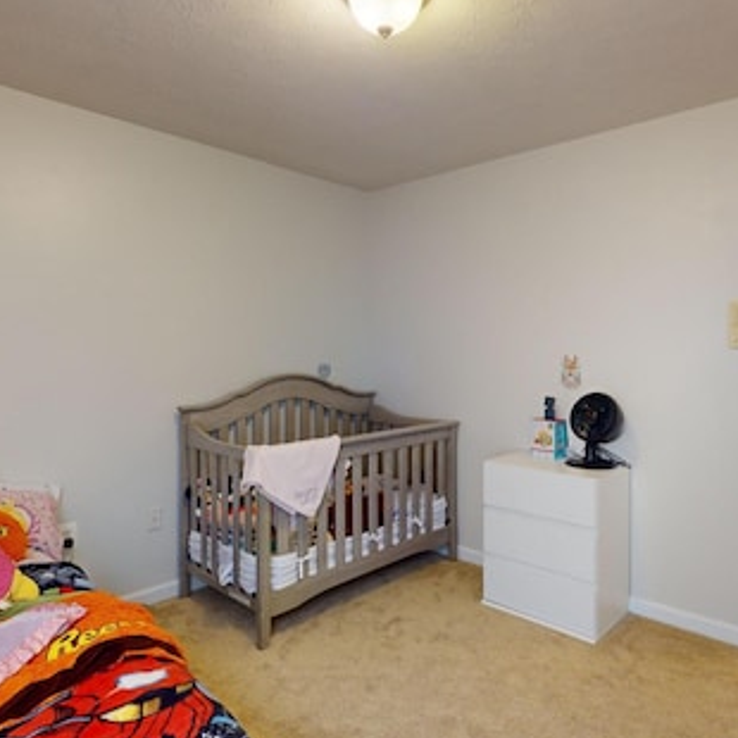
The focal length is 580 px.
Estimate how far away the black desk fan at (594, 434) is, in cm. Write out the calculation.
Edge pixels: (595, 391), (595, 469)
Actual span ≈ 36.9 cm
Apparent span = 469 - 391 = 78 px
Depth = focal length · actual span / apparent span = 580 · 36.9 / 78 = 274.4 cm
